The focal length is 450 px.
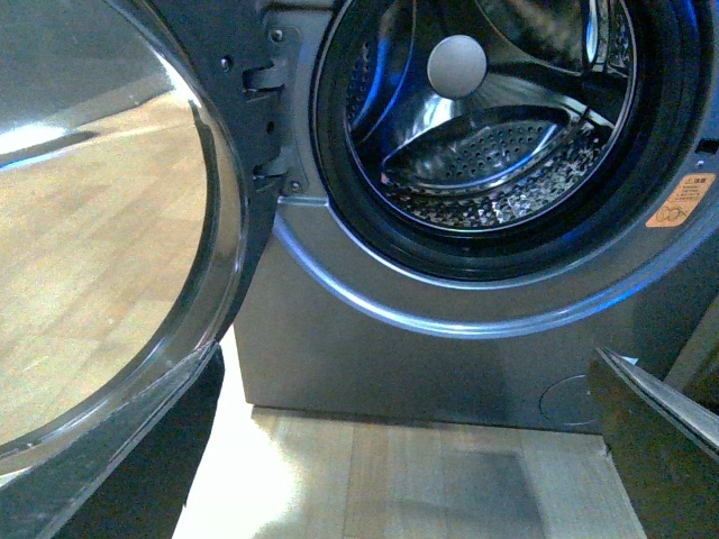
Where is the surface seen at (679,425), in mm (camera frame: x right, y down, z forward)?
(54, 25, 75)

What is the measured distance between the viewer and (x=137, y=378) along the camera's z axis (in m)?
0.357

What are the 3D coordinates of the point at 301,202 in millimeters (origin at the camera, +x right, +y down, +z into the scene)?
(-64, -82, 504)

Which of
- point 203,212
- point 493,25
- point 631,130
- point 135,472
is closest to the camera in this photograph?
point 135,472

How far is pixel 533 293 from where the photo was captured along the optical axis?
0.551 metres

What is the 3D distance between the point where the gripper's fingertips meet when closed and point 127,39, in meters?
0.249

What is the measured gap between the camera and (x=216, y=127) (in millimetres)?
282

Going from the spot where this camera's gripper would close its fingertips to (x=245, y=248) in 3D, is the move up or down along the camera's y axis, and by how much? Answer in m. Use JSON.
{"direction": "up", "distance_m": 0.043}

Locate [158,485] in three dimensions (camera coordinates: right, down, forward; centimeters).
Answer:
(-3.4, 3.6, 7.6)

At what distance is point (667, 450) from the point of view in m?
0.076

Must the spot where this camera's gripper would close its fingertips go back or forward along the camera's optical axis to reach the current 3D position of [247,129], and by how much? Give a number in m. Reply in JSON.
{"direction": "forward", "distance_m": 0.279}

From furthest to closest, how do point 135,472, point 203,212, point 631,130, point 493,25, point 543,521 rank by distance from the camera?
1. point 493,25
2. point 543,521
3. point 631,130
4. point 203,212
5. point 135,472

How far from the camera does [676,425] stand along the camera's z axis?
75mm

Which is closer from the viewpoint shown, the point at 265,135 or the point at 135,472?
the point at 135,472

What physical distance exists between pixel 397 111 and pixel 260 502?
2.209ft

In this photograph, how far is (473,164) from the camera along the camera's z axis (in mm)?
841

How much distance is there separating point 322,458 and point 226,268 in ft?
1.335

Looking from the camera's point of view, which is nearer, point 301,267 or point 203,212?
point 203,212

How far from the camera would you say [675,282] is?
0.525 metres

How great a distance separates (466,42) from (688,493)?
83.6 centimetres

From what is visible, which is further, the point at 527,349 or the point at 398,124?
the point at 398,124

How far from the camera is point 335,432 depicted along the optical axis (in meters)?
0.704

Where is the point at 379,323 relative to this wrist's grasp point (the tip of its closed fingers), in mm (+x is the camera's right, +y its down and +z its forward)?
(18, 42, 494)

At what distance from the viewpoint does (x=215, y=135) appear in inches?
11.43

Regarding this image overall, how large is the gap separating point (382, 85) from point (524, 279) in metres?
0.441

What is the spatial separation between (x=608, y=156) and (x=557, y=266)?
0.449ft

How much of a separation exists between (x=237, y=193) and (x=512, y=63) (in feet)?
2.194
